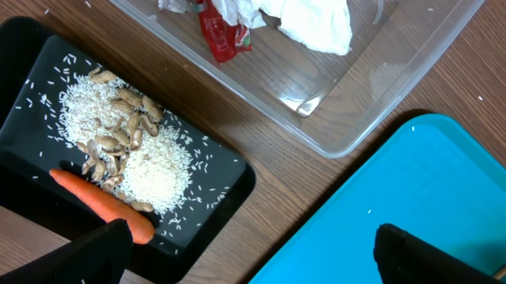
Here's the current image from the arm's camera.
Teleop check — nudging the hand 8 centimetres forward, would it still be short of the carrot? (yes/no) yes
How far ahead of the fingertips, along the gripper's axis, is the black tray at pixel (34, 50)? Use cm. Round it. around 20 centimetres
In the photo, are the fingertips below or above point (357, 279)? above
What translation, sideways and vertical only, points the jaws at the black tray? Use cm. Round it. left: 22 centimetres, up: 4 centimetres
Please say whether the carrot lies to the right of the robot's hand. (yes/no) no
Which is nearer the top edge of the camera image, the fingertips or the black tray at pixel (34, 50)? the black tray at pixel (34, 50)
